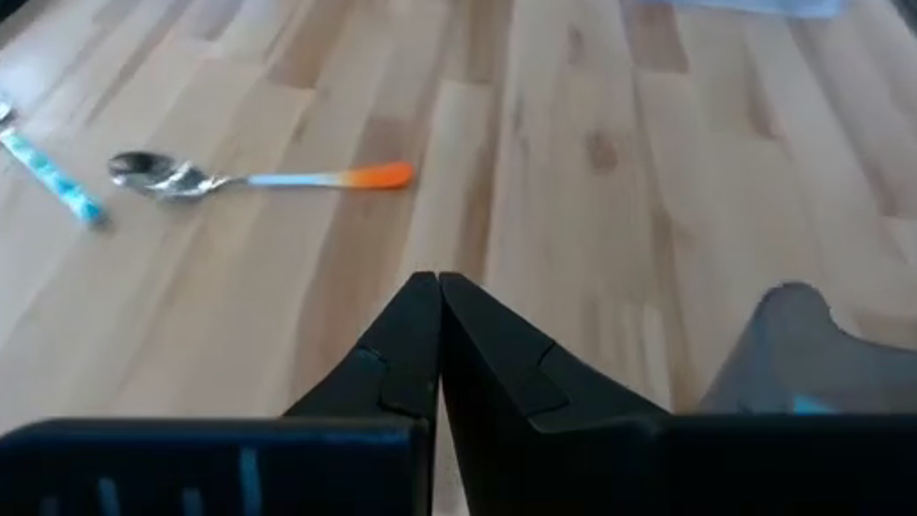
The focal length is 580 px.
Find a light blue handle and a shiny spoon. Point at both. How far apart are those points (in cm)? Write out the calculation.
Light blue handle: pixel (88, 211), depth: about 31.9 cm
Shiny spoon: pixel (152, 174), depth: about 32.7 cm
Gap across the image: about 3.9 cm
Depth gap = 32.7 - 31.9 = 0.8 cm
Total distance = sqrt(gap across the image^2 + depth gap^2) = sqrt(3.9^2 + 0.8^2) = 4.0 cm
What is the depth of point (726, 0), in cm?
47.4
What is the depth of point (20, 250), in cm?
30.9
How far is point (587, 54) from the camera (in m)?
0.432
